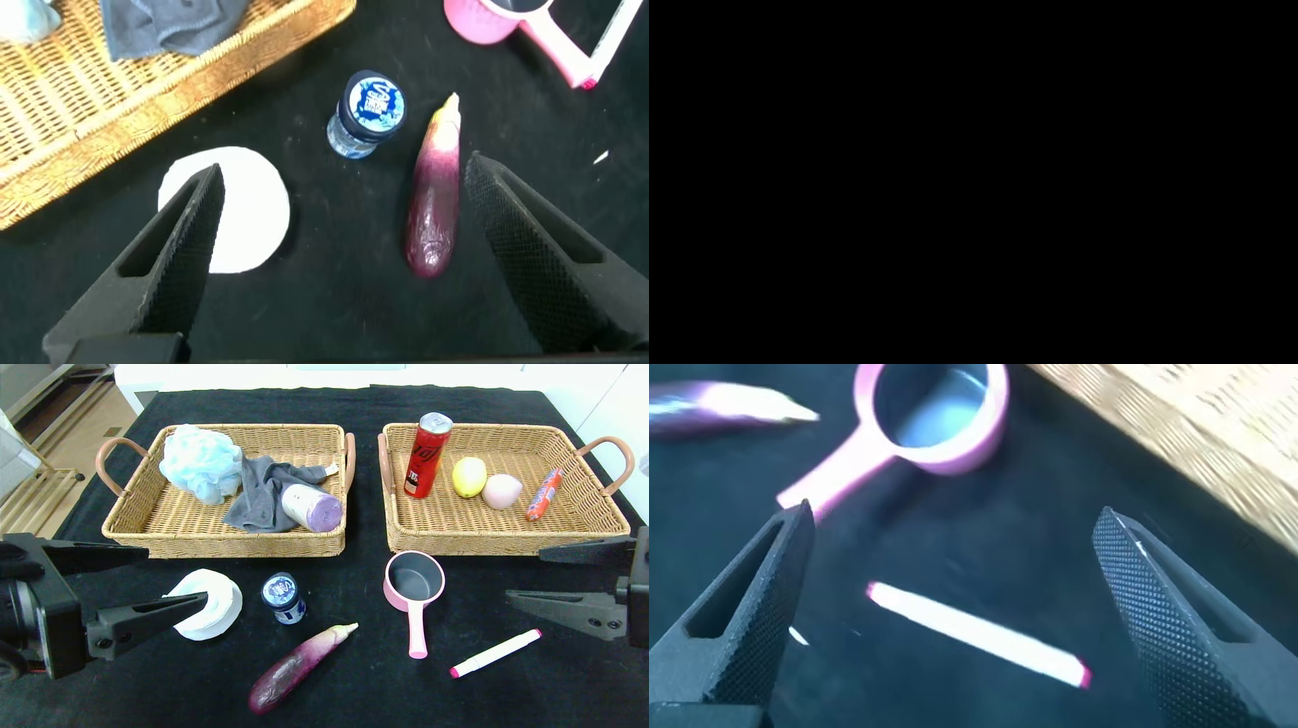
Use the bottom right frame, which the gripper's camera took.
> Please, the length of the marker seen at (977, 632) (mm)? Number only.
165
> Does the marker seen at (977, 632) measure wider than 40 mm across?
No.
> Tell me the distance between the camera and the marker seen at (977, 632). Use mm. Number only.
271
